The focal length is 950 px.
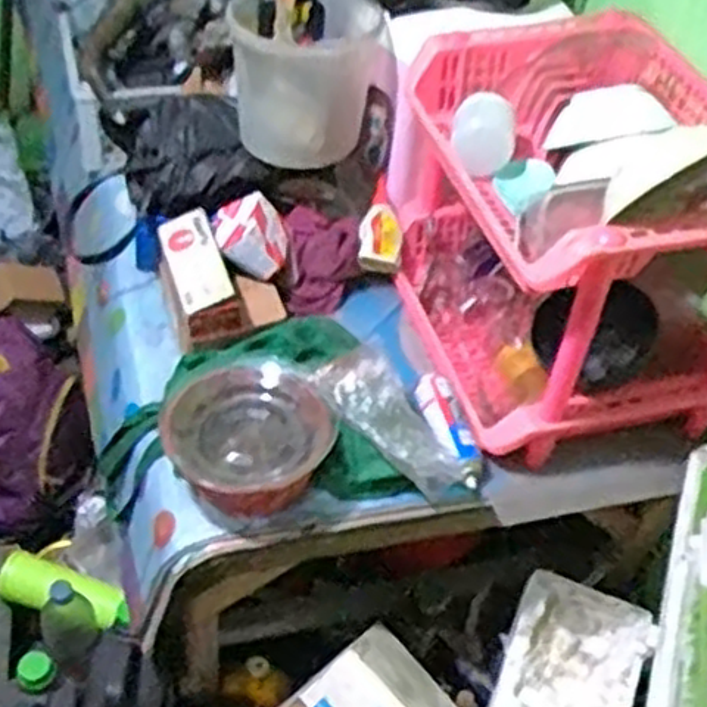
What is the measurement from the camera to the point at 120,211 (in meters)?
1.46

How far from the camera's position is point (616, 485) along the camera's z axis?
4.073 ft

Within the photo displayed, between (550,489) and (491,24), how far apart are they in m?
0.62

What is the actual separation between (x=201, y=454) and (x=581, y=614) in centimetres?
63.2

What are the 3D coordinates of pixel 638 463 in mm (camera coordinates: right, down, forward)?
(356, 141, 1227)

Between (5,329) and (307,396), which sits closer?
(307,396)

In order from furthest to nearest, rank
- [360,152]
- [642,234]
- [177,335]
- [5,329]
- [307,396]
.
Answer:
[5,329], [360,152], [177,335], [307,396], [642,234]

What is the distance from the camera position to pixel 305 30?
54.91 inches

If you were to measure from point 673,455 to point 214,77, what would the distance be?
2.849 feet

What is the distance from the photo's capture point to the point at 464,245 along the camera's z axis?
53.87 inches

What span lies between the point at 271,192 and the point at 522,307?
0.40m

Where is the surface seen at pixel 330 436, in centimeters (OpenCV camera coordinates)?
(-2.8, 9.8, 110.7)

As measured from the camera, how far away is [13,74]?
2.30m

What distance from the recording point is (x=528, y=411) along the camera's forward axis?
1166 mm

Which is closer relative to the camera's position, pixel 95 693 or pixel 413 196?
pixel 95 693

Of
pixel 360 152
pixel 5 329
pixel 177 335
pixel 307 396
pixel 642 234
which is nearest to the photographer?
pixel 642 234

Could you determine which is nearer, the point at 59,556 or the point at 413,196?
the point at 413,196

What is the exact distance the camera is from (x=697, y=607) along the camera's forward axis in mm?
1196

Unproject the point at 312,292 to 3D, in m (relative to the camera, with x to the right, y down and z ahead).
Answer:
(-0.062, -0.089, 1.409)

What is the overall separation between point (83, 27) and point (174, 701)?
1234 mm

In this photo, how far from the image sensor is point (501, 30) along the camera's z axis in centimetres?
128.5

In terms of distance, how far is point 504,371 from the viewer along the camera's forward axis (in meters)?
1.28

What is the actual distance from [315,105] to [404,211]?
223mm
